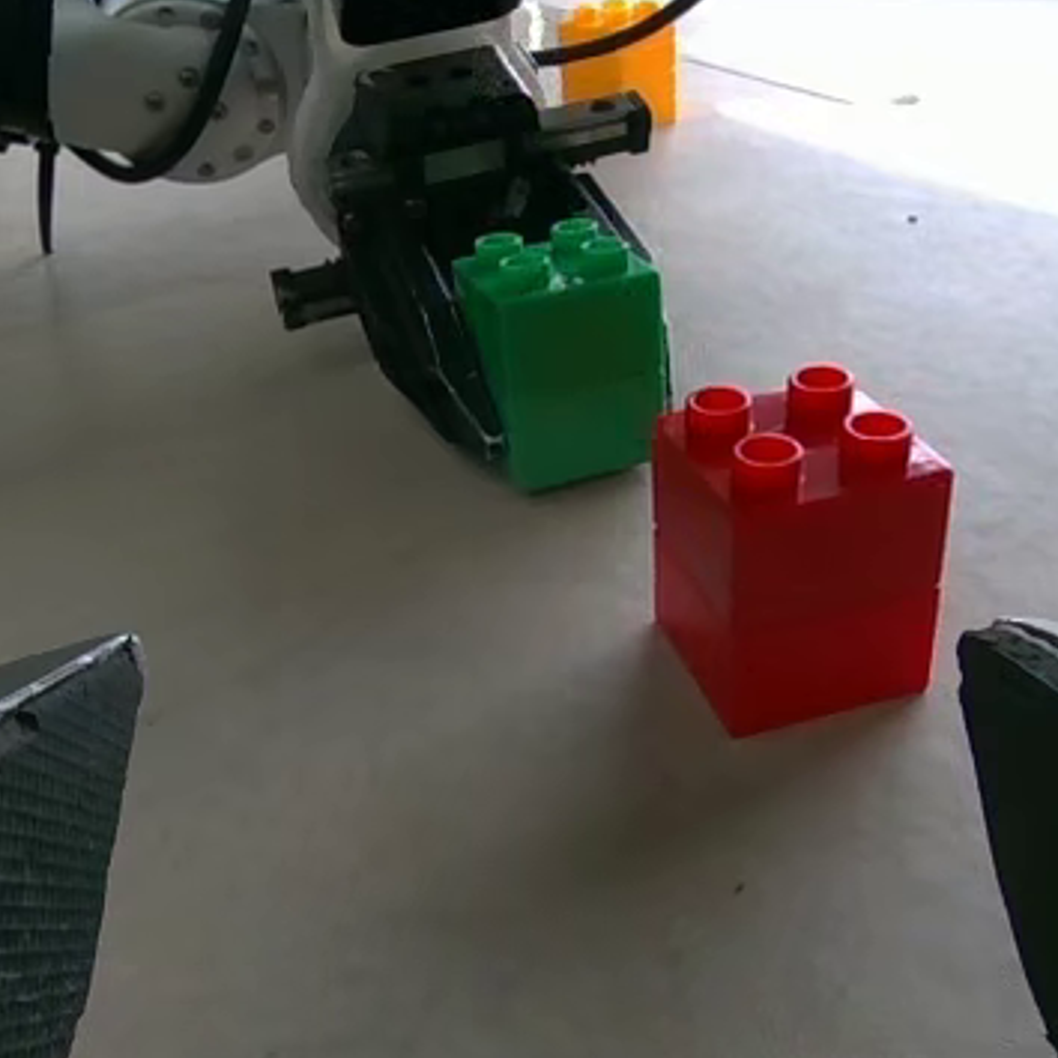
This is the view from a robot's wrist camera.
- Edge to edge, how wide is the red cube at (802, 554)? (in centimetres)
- It's about 4.2 cm across.
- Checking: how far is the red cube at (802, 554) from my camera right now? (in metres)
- That's 0.157 m.
